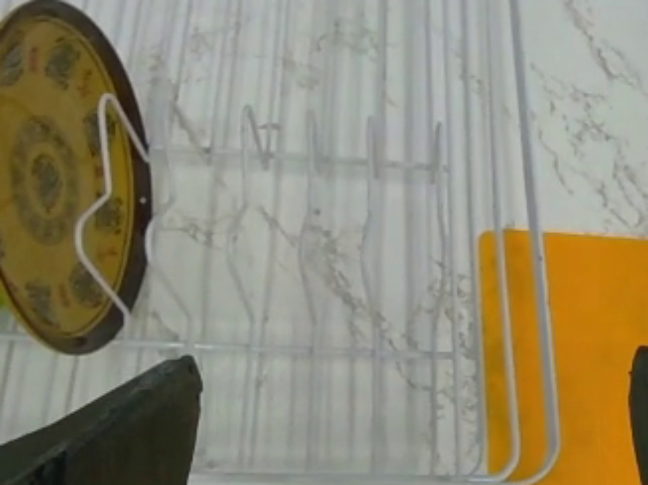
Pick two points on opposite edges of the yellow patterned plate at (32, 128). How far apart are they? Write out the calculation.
True size ~ 14.5 cm
Edge pixels: (57, 0), (57, 348)
Apparent size = 348 - 0 = 348 px
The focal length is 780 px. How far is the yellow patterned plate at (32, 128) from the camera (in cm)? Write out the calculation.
Depth = focal length * true size / apparent size = 780 * 14.5 / 348 = 32.5 cm
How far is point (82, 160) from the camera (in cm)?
36.8
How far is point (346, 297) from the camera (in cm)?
42.4
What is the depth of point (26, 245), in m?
0.318
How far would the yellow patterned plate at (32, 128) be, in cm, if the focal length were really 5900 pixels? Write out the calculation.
Depth = focal length * true size / apparent size = 5900 * 14.5 / 348 = 245.8 cm
